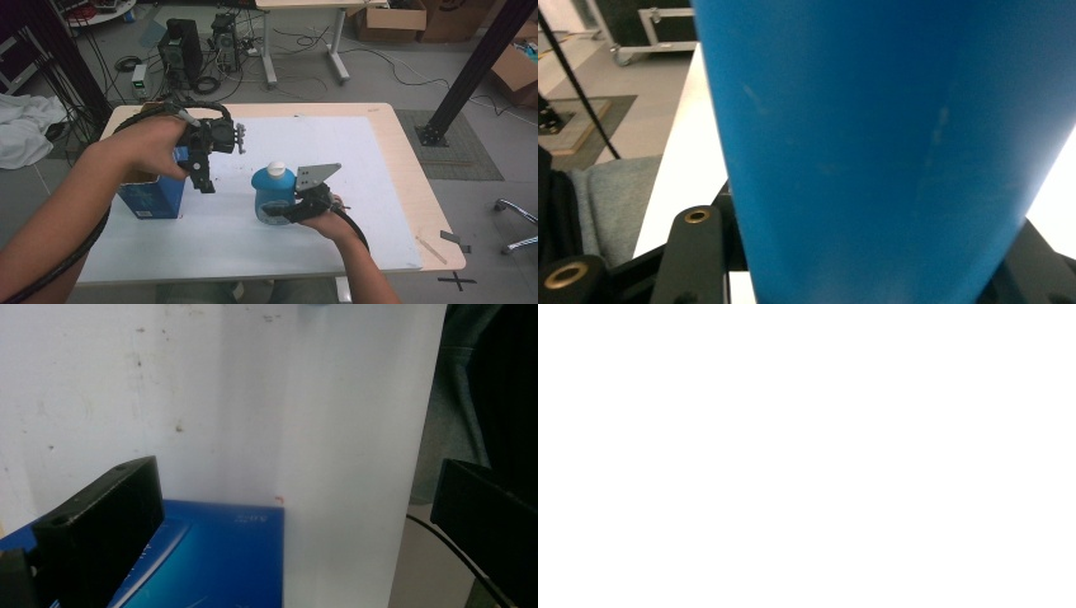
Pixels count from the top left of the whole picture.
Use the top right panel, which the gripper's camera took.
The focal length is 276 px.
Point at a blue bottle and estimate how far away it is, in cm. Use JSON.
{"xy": [892, 145], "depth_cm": 4.1}
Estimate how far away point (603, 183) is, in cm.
32.4
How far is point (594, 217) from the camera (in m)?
0.304
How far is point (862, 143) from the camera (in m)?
0.042
